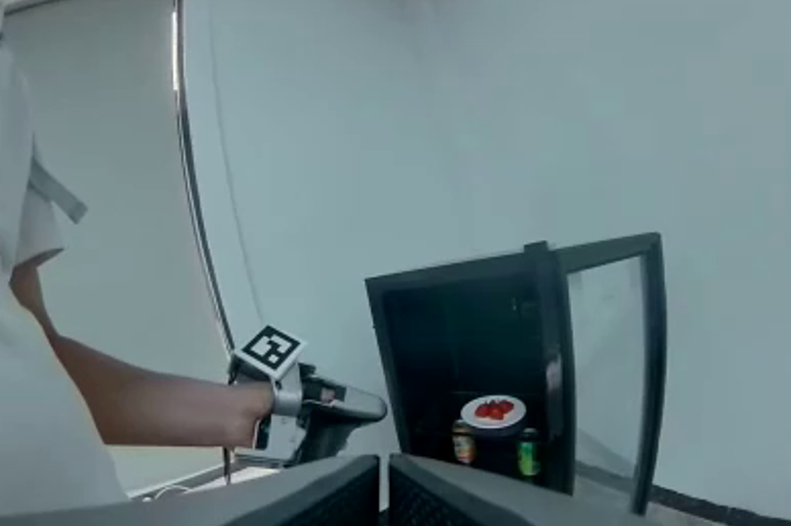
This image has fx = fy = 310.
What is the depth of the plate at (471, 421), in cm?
76.8
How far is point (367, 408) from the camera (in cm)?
36.8
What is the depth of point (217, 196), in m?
0.867
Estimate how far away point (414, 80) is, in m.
1.184
